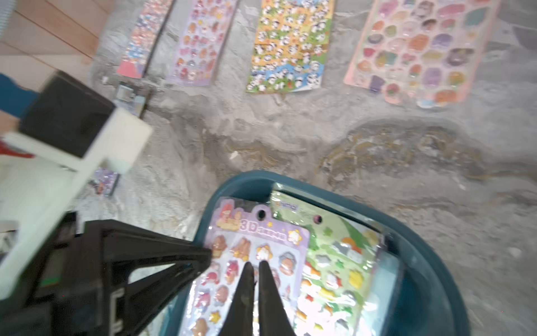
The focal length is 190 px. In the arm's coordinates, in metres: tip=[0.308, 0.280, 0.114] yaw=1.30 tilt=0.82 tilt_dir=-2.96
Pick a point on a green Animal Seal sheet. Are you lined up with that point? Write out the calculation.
Green Animal Seal sheet: pixel (344, 243)
Where the gripper would land if lowered straight down: (288, 255)
Offset right in the picture ≈ 0.039 m
Offset up in the picture ≈ 0.010 m
Picture right, in the arm's axes = (cos(yaw), sin(yaw)) = (cos(1.30), sin(1.30)) = (0.267, 0.964)
Picture up, in the arm's axes = (-sin(yaw), cos(yaw)) = (-0.964, 0.267)
Move = offset right * picture right + offset up * picture up = 0.039 * (0.267, 0.964) + 0.010 * (-0.964, 0.267) = (0.001, 0.040) m
Goal = tip + move = (0.308, 0.280) + (0.001, 0.040) = (0.309, 0.320) m
Length of the move = sqrt(0.001^2 + 0.040^2) = 0.040 m
Lined up (within 0.02 m)? 0.040 >= 0.02, so no
